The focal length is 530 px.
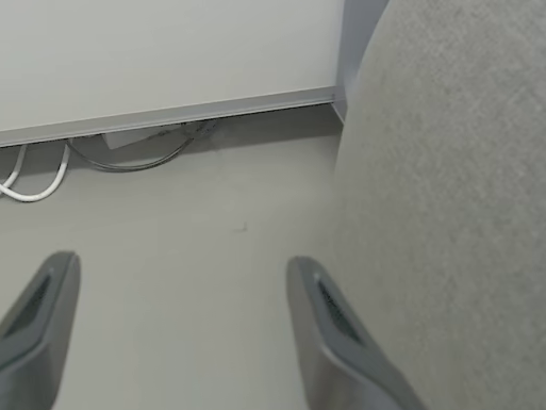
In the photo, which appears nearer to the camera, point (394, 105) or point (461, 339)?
point (461, 339)

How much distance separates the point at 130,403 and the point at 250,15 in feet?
1.262

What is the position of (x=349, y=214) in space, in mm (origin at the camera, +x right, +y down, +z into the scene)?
(44, 6, 321)

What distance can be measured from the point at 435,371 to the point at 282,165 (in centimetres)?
45.2

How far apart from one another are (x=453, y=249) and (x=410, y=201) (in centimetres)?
4.0

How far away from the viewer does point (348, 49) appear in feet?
1.904

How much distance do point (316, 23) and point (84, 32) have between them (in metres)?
0.234

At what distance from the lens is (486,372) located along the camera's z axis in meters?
0.171

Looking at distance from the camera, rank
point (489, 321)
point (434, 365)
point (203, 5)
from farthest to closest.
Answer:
1. point (203, 5)
2. point (434, 365)
3. point (489, 321)

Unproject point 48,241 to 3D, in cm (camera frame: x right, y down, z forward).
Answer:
(-24.8, 3.9, 54.2)

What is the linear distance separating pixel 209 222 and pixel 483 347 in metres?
0.418

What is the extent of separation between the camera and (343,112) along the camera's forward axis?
609mm

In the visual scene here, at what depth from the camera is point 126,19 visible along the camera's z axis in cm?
50.2

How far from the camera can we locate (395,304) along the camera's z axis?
9.73 inches

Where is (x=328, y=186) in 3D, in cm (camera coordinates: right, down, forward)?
(6.0, -2.0, 61.0)

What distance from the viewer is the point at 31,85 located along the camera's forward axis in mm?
522

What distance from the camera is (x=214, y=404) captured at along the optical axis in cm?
41.4

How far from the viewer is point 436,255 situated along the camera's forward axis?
0.206m

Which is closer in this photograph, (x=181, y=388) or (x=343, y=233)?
(x=343, y=233)

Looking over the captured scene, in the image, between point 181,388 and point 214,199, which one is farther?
point 214,199

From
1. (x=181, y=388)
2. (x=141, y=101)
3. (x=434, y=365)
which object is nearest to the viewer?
(x=434, y=365)

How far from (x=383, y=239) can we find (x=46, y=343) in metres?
0.207

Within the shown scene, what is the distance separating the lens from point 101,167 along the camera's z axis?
2.080ft
